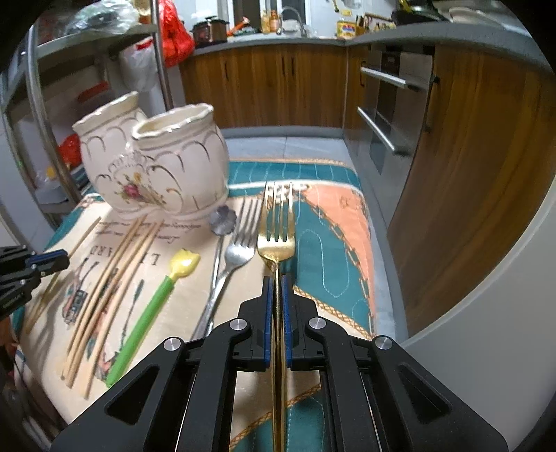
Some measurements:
As the crow flies, the silver fork @ <236, 250> to point <199, 155> is 3 inches.
The range from the camera to the silver spoon @ <222, 219> is 7 inches.
The z-distance from the camera to point <353, 307> is 5 inches.
The depth of the oven @ <389, 111> is 24 inches.
The distance from the camera to the silver fork @ <236, 250> exceeds that to point <330, 341> by 4 inches.
